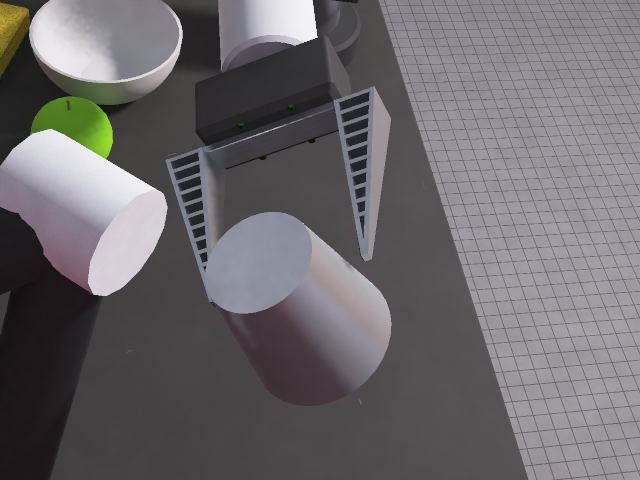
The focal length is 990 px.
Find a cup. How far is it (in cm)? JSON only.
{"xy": [297, 309], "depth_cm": 49.4}
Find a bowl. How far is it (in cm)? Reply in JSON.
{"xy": [106, 47], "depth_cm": 95.0}
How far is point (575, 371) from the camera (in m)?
1.79
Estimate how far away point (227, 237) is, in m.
0.52
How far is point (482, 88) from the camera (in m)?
2.24
